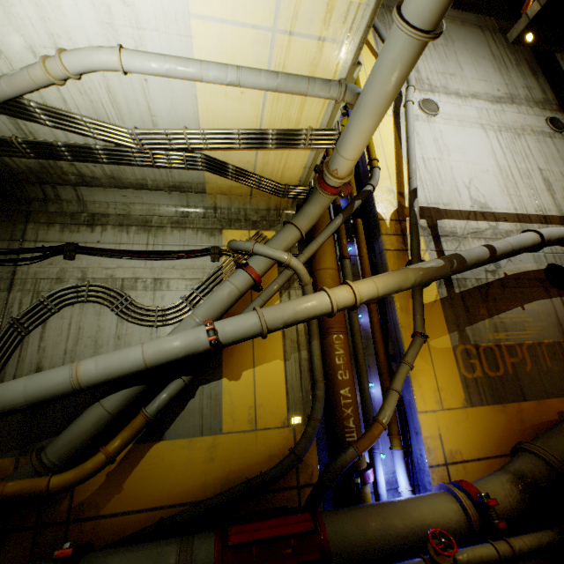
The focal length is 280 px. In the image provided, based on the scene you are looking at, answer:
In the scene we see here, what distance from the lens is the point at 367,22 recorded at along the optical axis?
3.62 m

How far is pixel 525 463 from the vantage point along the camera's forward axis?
5336mm

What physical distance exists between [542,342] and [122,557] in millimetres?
10188

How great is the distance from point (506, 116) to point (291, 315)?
39.8ft

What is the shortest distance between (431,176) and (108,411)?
10247 mm

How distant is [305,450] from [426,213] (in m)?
7.13

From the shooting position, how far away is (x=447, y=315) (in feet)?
24.0

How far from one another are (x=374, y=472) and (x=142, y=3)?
8427 millimetres

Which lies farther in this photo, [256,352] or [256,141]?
[256,352]

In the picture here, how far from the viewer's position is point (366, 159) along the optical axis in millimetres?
8602

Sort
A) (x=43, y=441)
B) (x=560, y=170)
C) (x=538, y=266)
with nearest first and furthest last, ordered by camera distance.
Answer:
(x=43, y=441)
(x=538, y=266)
(x=560, y=170)

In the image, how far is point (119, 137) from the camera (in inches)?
191

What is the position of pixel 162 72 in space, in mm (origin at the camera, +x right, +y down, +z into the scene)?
(-1596, -2798, 3770)

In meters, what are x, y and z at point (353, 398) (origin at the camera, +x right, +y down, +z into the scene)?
(1.52, 2.47, 5.98)

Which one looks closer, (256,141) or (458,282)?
(256,141)

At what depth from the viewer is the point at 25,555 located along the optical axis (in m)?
4.42

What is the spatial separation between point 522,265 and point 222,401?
9236 mm

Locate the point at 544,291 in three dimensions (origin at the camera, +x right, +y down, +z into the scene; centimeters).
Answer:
(766, 27, 823)

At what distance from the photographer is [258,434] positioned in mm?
5602

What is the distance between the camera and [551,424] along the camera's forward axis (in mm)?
6879

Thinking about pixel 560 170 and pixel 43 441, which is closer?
pixel 43 441

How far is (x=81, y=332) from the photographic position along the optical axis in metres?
5.59

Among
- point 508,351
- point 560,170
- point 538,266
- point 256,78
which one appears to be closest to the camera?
point 256,78
